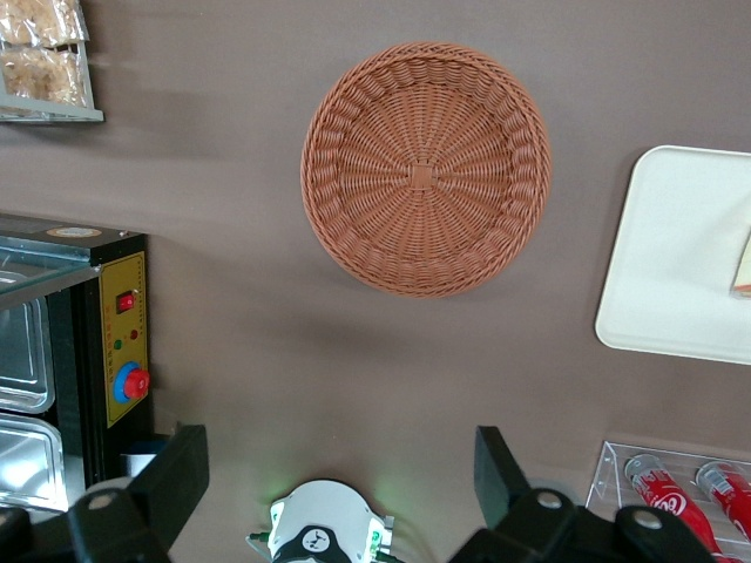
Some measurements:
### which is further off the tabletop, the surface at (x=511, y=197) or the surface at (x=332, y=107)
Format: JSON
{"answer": "surface at (x=332, y=107)"}

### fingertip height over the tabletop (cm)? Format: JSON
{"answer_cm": 46.8}

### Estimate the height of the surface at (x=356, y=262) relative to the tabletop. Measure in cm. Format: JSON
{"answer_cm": 4.7}

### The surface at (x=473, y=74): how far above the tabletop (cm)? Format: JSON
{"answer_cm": 4.6}

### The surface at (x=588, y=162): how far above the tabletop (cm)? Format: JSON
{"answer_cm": 0.0}

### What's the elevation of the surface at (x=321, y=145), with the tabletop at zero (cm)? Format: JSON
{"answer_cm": 4.5}

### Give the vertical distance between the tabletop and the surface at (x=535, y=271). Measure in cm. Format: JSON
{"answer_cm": 0.0}

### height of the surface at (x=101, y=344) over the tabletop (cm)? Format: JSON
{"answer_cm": 11.1}

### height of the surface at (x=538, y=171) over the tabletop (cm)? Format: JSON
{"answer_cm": 5.4}

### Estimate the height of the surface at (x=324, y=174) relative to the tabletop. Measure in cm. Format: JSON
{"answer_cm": 3.5}

